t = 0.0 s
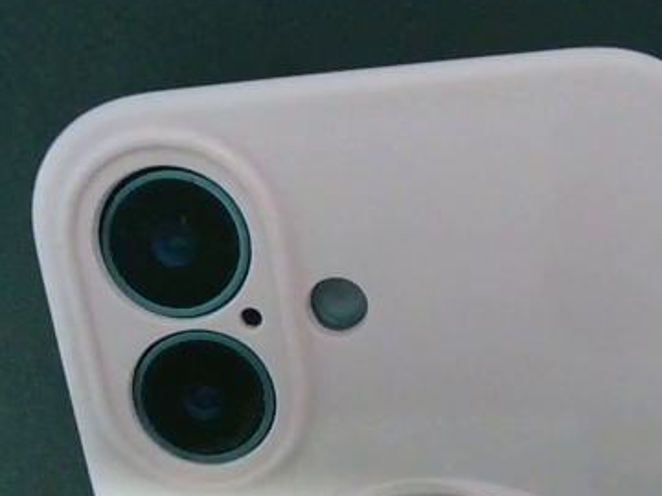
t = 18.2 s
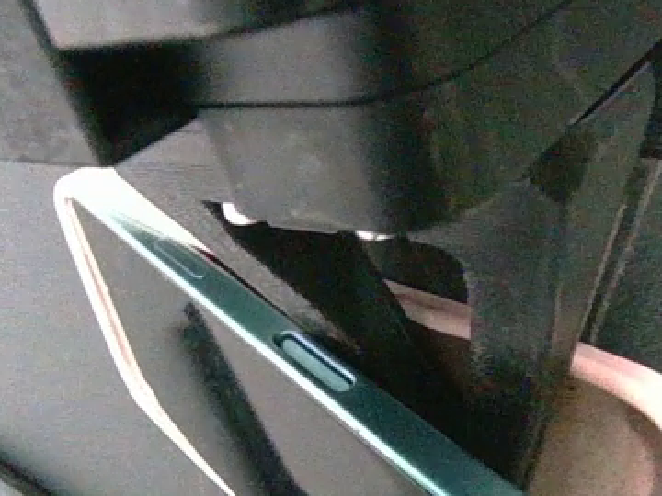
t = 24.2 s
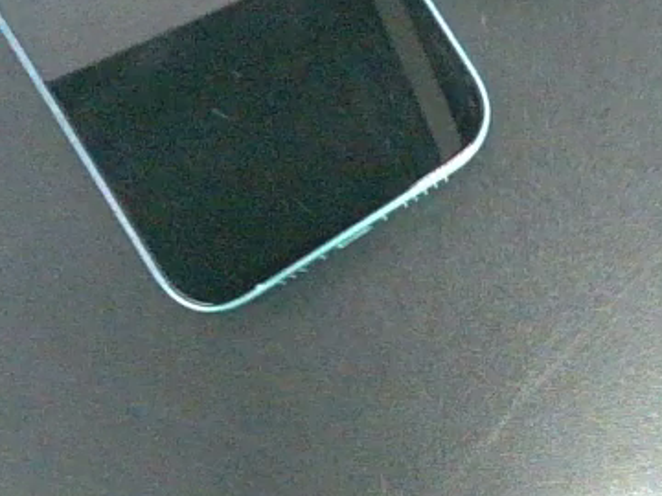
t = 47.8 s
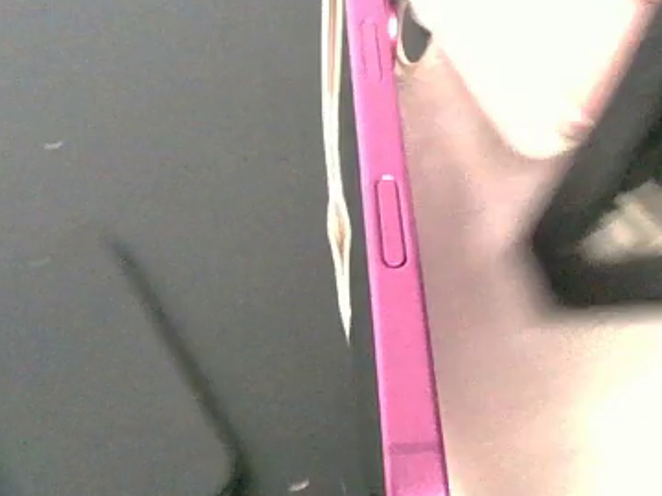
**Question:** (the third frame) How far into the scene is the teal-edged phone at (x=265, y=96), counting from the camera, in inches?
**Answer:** roughly 5.6 inches

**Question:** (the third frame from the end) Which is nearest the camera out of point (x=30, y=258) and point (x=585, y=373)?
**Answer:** point (x=585, y=373)

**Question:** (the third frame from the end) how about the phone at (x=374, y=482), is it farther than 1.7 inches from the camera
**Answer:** yes

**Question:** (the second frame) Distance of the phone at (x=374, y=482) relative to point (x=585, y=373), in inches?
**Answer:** roughly 1.3 inches

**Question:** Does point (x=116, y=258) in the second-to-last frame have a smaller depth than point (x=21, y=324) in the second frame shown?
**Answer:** yes

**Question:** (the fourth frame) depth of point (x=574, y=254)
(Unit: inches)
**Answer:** roughly 4.4 inches

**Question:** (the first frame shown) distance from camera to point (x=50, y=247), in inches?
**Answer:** roughly 3.2 inches

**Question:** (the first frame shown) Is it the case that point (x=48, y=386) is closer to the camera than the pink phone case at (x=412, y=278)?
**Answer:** no

